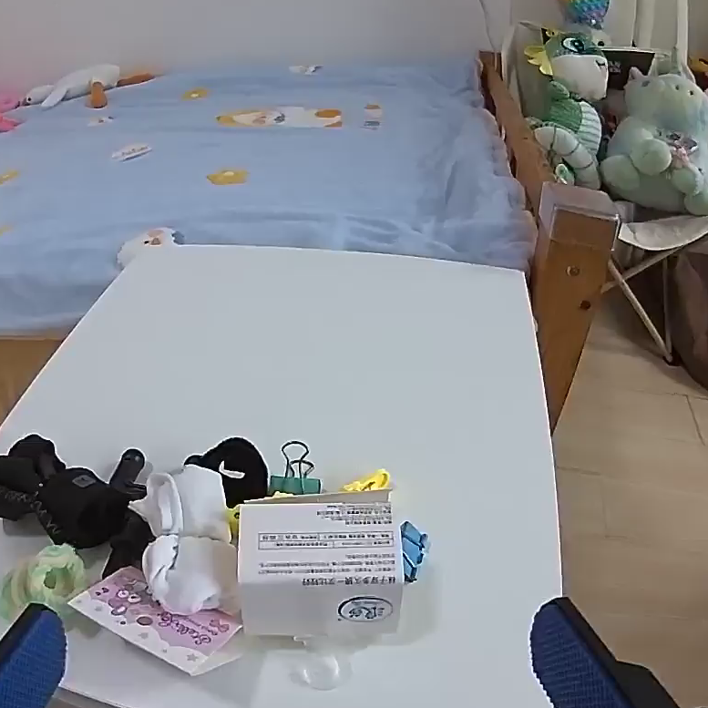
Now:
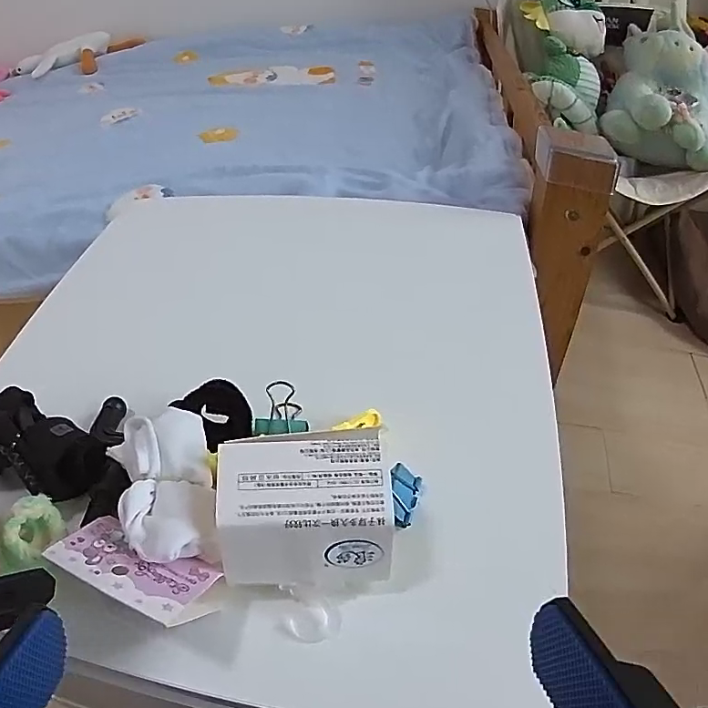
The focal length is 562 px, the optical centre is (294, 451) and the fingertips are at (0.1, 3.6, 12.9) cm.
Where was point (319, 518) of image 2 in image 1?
[333, 576]
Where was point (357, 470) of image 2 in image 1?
[370, 532]
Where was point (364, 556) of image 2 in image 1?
[375, 611]
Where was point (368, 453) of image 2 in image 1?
[380, 515]
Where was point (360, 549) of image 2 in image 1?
[371, 605]
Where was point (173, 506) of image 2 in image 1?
[195, 561]
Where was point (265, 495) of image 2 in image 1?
[284, 554]
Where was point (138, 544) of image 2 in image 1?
[162, 596]
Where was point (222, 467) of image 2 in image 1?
[244, 527]
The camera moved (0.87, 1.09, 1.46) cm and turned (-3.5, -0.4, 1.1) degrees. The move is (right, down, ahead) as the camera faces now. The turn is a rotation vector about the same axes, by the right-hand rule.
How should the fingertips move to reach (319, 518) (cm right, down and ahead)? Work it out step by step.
Match in image 1: (333, 576)
Lens distortion: too large to triangulate
Depth by eye ≈ 19.9 cm
Right of the camera = (x - centre x) × depth / focal length = (319 - 294) × 19.9 / 562 = 0.9 cm
Down from the camera = (y - centre y) × depth / focal length = (518 - 451) × 19.9 / 562 = 2.4 cm
From the fingertips = (right, down, depth) - fingertips = (0.9, 2.4, 19.9) - (0.1, 3.6, 12.9) = (0.8, -1.2, 7.0) cm
Would closing now pinch that exact spot? no
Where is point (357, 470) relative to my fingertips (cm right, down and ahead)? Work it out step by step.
Match in image 1: (370, 532)
Lens distortion: small
Corrected for the turn = (370, 532) rotated by (3.5, 0.4, -1.1) degrees = (375, 496)
Parallax in y = 496 - 470 = 26 px
Pixels from centre = 496 - 451 = 45 px
Depth = (focal length × move down - pixels from centre × move ahead) / parallax = (562 × 1.09 - 45 × 1.46) / 26 = (612.58 - 65.7) / 26 = 546.88 / 26 = 21.0 cm
Right of the camera = (x - centre x) × depth / focal length = (357 - 294) × 21.0 / 562 = 2.4 cm
Down from the camera = (y - centre y) × depth / focal length = (470 - 451) × 21.0 / 562 = 0.7 cm
From the fingertips = (right, down, depth) - fingertips = (2.4, 0.7, 21.0) - (0.1, 3.6, 12.9) = (2.3, -2.9, 8.1) cm
Would closing now pinch that exact spot? no
